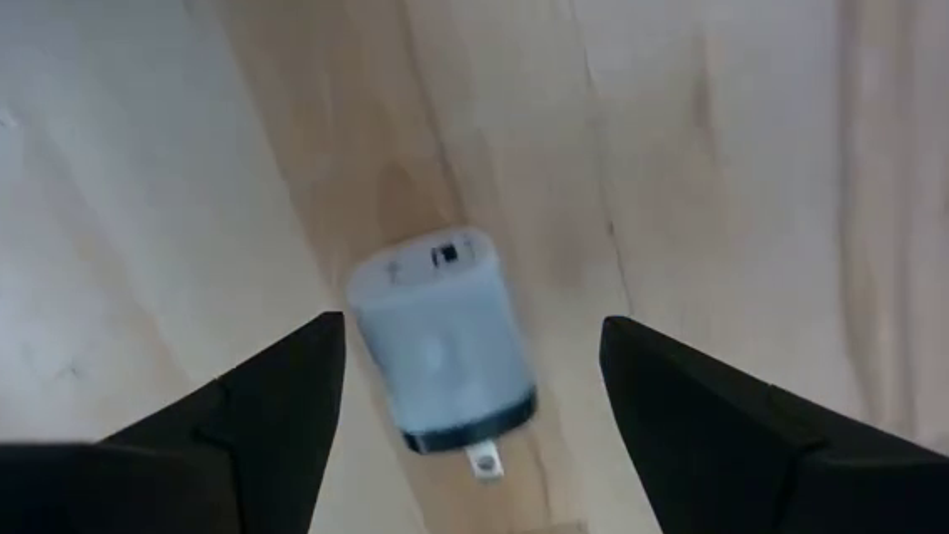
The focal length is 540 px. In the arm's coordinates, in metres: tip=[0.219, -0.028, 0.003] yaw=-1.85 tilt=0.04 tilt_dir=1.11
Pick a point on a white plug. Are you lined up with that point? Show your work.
White plug: pixel (441, 344)
Going straight down, the gripper lands at: (476, 335)
Offset right in the image ≈ -0.007 m
Offset up in the image ≈ 0.005 m
Image right, in the arm's axes = (cos(yaw), sin(yaw)) = (cos(-1.85), sin(-1.85)) = (-0.276, -0.961)
Image up, in the arm's axes = (-sin(yaw), cos(yaw)) = (0.961, -0.276)
Move = offset right · image right + offset up · image up = -0.007 · (-0.276, -0.961) + 0.005 · (0.961, -0.276) = (0.007, 0.005) m
Target = tip + move = (0.219, -0.028) + (0.007, 0.005) = (0.226, -0.023) m
Length of the move = √(0.007² + 0.005²) = 0.009 m
Lined up (within 0.02 m)? 0.009 < 0.02, so yes
